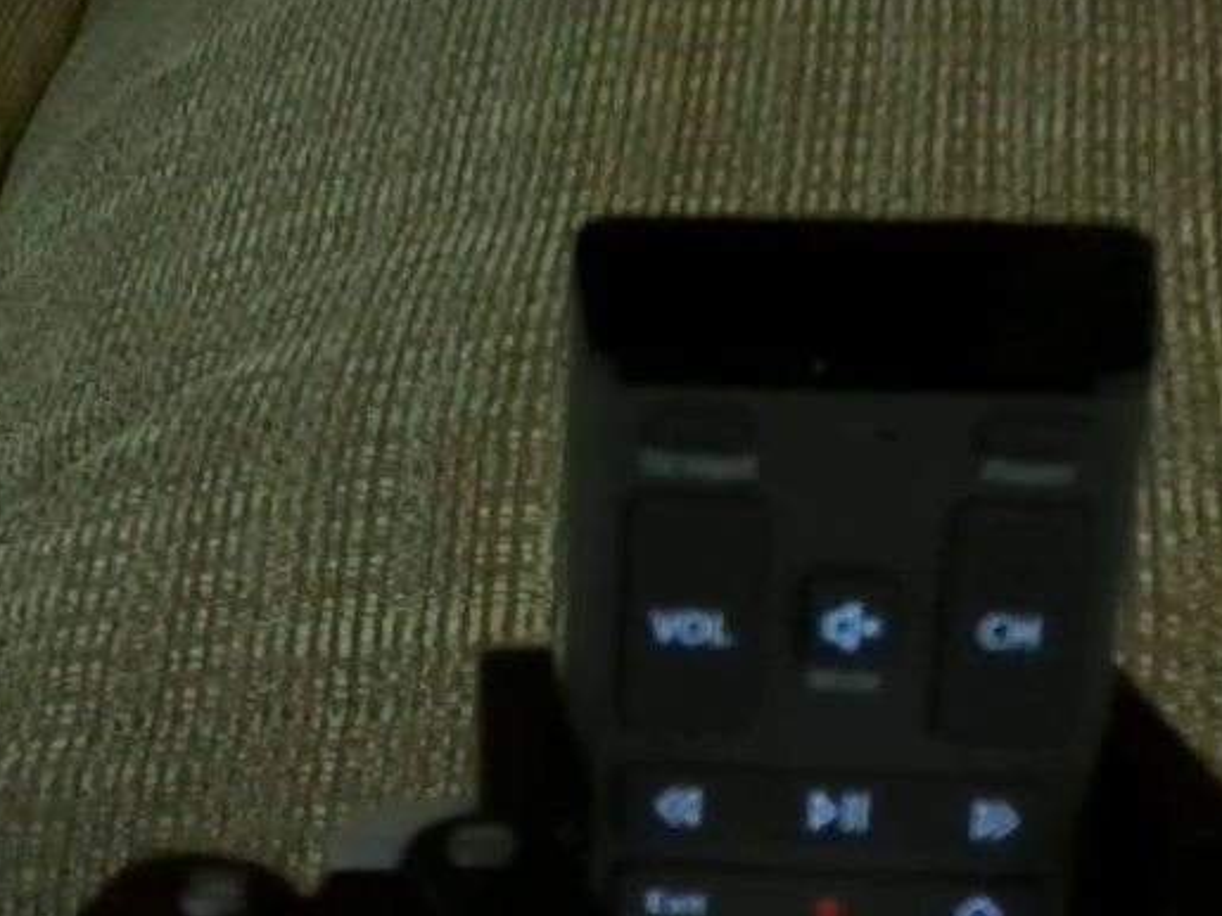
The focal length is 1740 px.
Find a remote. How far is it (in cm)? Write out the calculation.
Location: (862, 537)
Endpoints: (558, 662), (1108, 691)
Apparent size = √((1108 - 558)² + (691 - 662)²) = 551 px
Actual size ≈ 4.5 cm
Distance = focal length · actual size / apparent size = 1740 · 4.5 / 551 = 14.2 cm
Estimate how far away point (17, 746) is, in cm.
27.6
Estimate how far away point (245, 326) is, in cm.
32.8
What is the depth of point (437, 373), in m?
0.299
